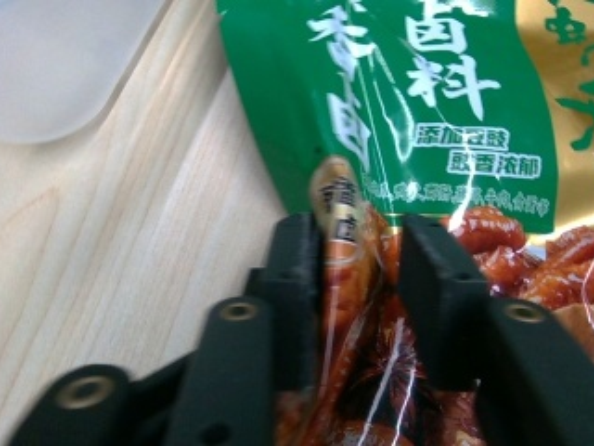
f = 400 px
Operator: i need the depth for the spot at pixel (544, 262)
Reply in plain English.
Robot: Its depth is about 104 millimeters.
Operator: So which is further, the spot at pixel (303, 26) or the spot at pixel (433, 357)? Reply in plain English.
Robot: It would be the spot at pixel (303, 26).
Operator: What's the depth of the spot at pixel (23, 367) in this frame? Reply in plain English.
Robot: Estimated at 105 millimeters.
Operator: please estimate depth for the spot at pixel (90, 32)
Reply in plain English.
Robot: It's roughly 145 millimeters from the lens.
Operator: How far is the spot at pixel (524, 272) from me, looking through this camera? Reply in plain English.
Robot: About 100 millimeters.
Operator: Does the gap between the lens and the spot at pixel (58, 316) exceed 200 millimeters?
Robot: No.
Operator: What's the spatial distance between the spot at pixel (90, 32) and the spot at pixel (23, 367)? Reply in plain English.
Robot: About 110 millimeters, straight-line.
